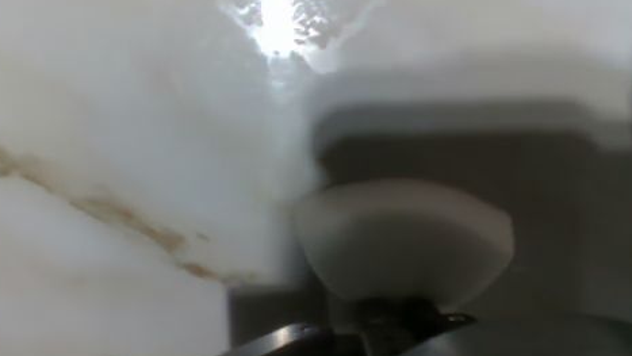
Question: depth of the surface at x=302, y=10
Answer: About 8.1 inches.

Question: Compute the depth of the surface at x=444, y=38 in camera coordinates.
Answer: About 8.2 inches.

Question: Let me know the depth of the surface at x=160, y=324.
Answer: About 8.9 inches.

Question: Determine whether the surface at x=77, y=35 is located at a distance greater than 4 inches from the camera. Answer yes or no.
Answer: Yes.

